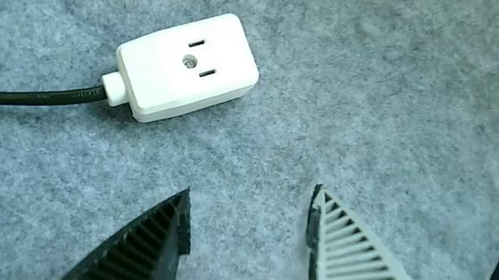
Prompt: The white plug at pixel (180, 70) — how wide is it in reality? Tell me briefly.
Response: Around 0.032 m across.

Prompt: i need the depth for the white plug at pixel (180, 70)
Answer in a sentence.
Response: Its depth is about 0.150 m.

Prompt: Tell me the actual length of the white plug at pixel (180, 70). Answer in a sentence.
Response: It's 0.057 m long.

